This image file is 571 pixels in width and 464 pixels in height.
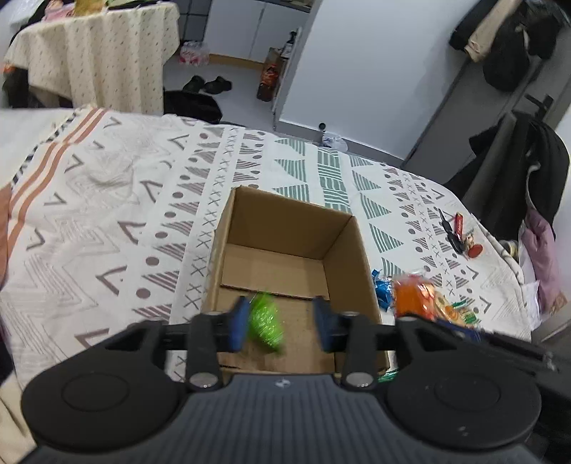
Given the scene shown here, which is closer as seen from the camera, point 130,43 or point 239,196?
point 239,196

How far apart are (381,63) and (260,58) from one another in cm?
151.1

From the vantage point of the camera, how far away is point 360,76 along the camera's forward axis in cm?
127.6

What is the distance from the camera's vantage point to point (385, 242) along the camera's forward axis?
471 mm

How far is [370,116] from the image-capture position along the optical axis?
1481 mm

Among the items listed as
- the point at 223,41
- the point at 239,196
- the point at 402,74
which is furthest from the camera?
the point at 223,41

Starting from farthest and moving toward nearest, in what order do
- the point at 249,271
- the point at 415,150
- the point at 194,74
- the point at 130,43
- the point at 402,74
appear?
1. the point at 194,74
2. the point at 415,150
3. the point at 402,74
4. the point at 130,43
5. the point at 249,271

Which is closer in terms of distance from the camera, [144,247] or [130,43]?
[144,247]

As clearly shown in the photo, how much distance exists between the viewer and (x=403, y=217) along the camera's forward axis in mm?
536

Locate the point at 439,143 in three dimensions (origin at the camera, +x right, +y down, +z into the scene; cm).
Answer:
(99.7, -59.4, 137.9)

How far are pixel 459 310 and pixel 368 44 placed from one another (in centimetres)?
140.1

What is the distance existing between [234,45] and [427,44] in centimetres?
184.4

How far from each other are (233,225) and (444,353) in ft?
1.006

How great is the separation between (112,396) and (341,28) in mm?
1567

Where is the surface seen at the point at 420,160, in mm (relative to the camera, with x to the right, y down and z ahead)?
(940, -523, 1570)

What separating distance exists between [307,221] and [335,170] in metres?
0.289

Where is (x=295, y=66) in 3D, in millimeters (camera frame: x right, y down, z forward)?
(79, -975, 1286)

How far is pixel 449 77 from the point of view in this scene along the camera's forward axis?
118.4 centimetres

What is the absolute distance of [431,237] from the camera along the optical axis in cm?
52.9

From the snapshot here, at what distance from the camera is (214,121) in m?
1.046

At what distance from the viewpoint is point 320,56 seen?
1195mm

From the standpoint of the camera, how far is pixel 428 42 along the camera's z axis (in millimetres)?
1037

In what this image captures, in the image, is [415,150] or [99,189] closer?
[99,189]
